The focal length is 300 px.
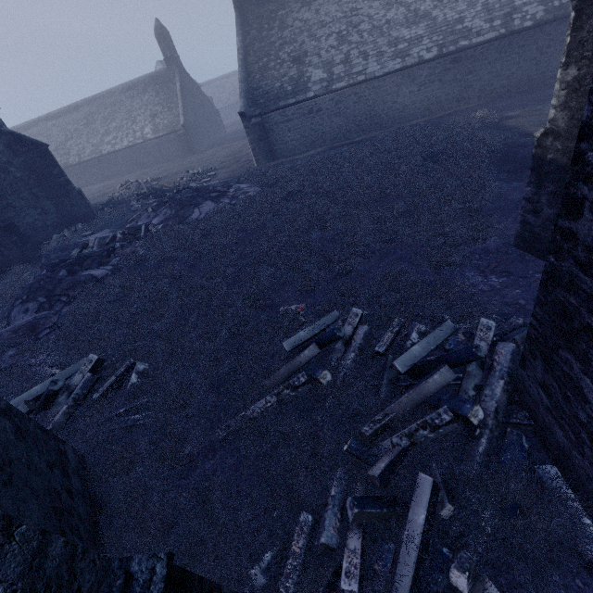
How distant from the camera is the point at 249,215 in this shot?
1138cm

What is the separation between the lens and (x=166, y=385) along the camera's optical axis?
5.35 meters

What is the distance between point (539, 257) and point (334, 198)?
21.2 ft

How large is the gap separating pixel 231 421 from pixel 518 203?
861 cm

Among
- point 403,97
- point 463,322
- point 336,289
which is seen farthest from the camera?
point 403,97

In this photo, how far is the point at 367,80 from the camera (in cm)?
1714

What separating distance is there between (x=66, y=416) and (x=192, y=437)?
2797 millimetres

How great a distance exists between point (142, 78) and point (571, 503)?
1956 inches

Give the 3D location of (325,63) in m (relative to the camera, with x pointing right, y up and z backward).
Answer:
(1.76, 14.09, -17.92)

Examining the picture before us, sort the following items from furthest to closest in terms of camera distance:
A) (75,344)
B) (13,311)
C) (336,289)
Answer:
(13,311), (75,344), (336,289)

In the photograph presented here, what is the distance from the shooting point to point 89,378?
5.75m

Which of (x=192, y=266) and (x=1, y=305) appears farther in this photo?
(x=1, y=305)

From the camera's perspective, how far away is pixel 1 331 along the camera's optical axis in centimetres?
959

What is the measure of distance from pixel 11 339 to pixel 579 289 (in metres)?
12.2

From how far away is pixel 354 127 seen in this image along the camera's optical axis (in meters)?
18.8

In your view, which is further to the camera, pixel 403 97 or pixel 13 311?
pixel 403 97

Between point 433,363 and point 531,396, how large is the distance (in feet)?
3.68

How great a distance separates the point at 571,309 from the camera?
2.52 metres

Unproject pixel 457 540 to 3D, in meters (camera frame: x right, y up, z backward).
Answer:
(1.56, -2.38, -2.88)

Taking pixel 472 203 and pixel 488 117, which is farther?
pixel 488 117

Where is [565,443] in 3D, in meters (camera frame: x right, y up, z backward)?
(2.68, -1.46, -2.96)

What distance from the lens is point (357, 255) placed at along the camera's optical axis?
7.27m

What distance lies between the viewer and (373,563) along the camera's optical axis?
2.82 metres
